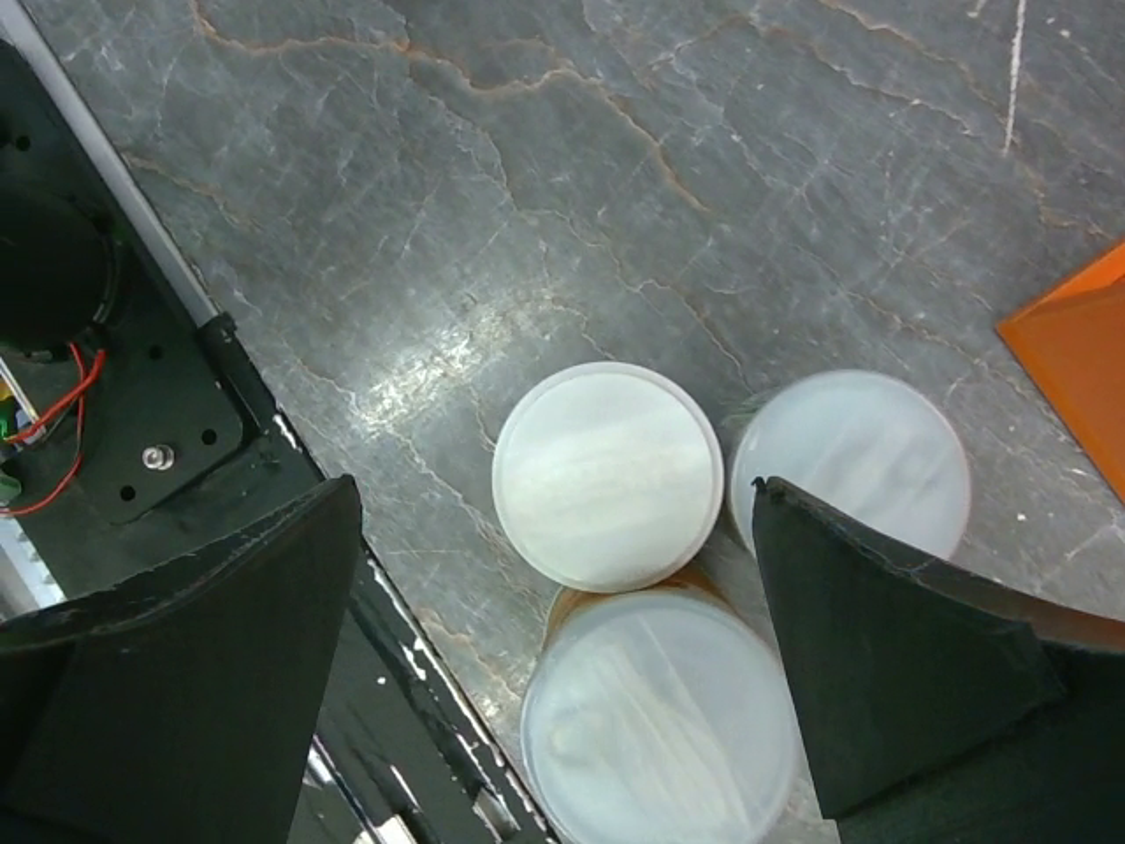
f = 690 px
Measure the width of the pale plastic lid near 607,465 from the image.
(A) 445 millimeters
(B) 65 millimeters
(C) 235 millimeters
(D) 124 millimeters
B
